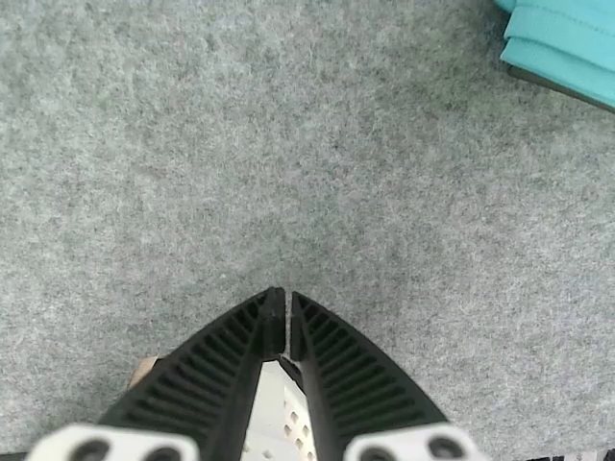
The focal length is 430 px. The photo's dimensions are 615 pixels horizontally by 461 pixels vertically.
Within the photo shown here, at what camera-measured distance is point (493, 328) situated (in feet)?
0.792

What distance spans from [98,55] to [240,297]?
0.433 feet

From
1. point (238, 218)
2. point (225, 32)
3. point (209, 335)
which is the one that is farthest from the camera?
point (238, 218)

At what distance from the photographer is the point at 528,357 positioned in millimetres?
248

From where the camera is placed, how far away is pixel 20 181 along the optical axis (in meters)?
0.207

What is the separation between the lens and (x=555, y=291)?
237mm

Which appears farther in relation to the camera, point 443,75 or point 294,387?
point 294,387

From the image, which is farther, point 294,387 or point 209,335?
point 294,387

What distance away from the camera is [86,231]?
0.216 metres

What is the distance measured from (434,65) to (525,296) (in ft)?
0.432

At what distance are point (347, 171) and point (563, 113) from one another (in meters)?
0.108

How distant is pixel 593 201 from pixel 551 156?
35mm

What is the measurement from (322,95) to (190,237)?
0.096 meters

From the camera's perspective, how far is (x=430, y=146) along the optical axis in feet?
0.697

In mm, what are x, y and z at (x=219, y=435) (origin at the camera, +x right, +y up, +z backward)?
(-18, -37, -80)

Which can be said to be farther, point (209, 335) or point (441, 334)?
point (441, 334)

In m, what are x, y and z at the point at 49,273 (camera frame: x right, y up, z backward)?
(-0.136, -0.021, -0.220)

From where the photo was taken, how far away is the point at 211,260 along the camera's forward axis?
0.731ft

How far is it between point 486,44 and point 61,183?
0.692 ft

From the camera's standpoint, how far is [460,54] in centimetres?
20.2

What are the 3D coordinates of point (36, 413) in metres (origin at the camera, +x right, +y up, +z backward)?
(-0.157, -0.102, -0.242)

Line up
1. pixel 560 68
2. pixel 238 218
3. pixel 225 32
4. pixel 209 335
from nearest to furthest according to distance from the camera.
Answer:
1. pixel 209 335
2. pixel 560 68
3. pixel 225 32
4. pixel 238 218

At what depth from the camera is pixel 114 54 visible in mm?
195
